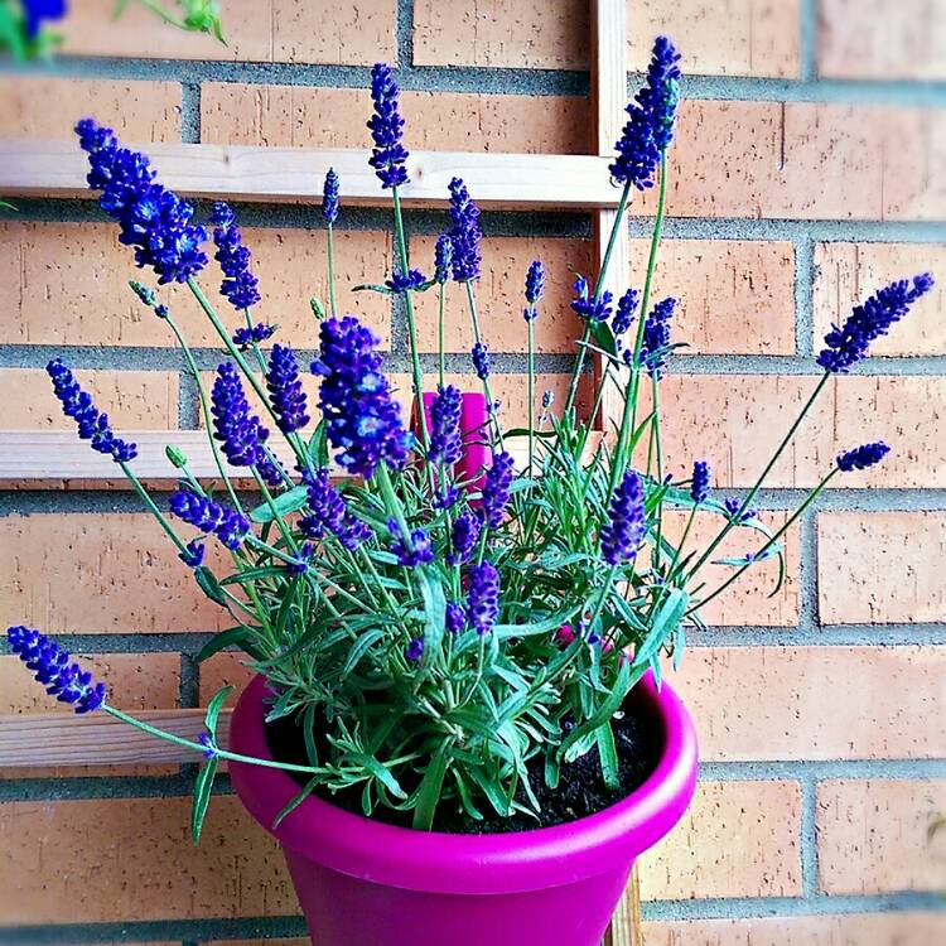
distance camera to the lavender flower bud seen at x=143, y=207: 60.8 cm
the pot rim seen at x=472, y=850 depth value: 65.2 cm
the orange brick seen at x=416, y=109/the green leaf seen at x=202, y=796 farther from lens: The orange brick
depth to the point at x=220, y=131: 91.8 cm
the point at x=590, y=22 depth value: 92.8 cm
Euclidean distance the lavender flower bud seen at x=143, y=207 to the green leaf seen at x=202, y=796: 28.5 cm
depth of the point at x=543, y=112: 94.0 cm
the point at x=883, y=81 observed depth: 96.1 cm
